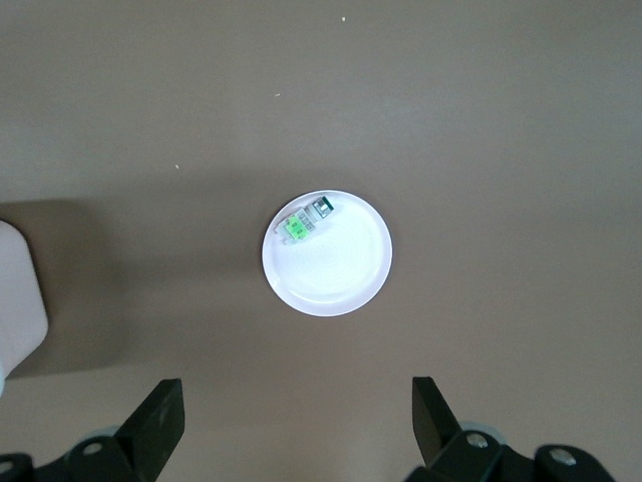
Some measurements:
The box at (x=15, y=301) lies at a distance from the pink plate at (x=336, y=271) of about 41.6 cm.
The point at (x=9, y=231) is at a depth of 50.0 cm.
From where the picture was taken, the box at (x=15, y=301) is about 48.0 cm away.
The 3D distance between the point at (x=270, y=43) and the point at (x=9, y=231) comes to 41.8 cm.
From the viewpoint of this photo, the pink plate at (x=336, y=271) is 57.3 cm away.
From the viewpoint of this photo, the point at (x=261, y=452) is 63.5 cm away.
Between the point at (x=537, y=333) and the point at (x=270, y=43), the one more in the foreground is the point at (x=270, y=43).
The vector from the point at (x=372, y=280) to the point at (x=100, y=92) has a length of 44.7 cm.
